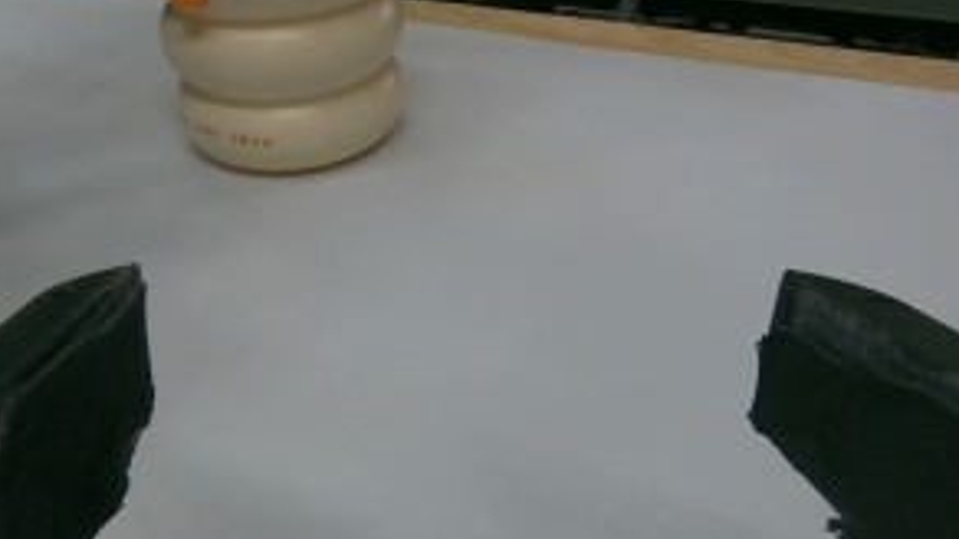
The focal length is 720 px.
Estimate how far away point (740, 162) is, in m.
0.30
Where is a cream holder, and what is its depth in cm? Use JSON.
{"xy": [280, 18], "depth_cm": 26.2}
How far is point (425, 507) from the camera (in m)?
0.18
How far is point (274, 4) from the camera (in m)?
0.26
